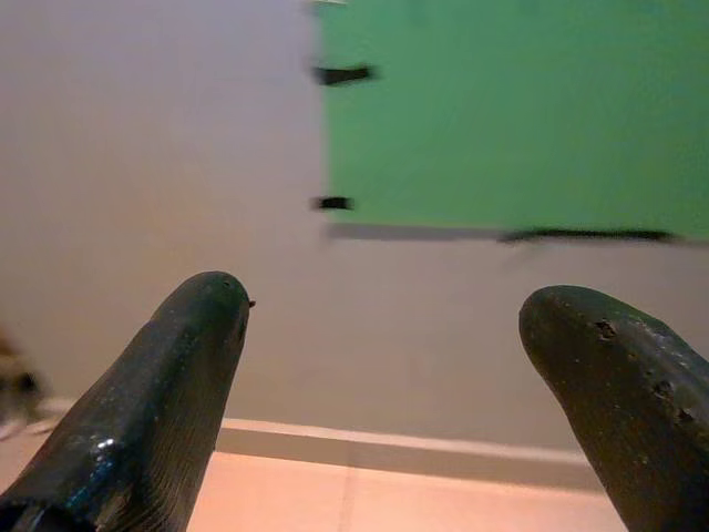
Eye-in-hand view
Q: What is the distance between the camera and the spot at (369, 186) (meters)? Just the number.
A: 0.528
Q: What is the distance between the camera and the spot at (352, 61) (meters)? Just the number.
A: 0.450
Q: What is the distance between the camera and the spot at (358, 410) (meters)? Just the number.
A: 0.803
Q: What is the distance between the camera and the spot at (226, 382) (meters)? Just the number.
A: 0.087
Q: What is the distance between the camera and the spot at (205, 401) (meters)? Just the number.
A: 0.073
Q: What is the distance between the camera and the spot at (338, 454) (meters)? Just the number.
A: 0.869
